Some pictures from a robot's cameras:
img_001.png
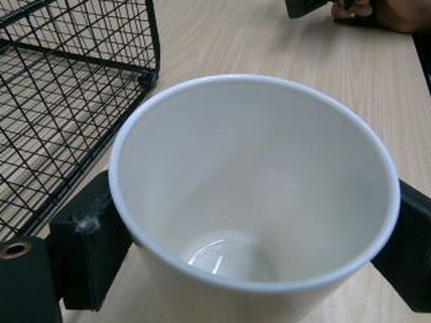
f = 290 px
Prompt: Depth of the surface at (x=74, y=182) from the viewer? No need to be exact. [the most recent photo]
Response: Estimated at 193 mm.

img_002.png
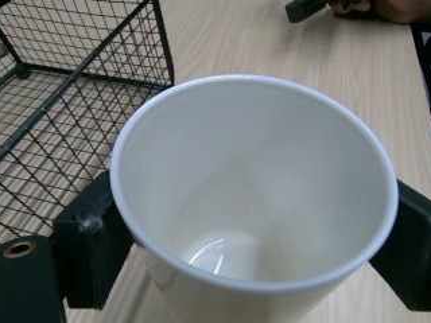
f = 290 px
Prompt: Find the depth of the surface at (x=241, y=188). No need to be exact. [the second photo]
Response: Its depth is about 126 mm.

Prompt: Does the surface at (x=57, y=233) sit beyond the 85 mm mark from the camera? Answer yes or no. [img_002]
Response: No

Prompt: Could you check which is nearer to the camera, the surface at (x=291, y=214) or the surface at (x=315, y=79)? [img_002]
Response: Looks like the surface at (x=291, y=214).

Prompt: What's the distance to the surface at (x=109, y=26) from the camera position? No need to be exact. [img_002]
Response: Looks like 412 mm.

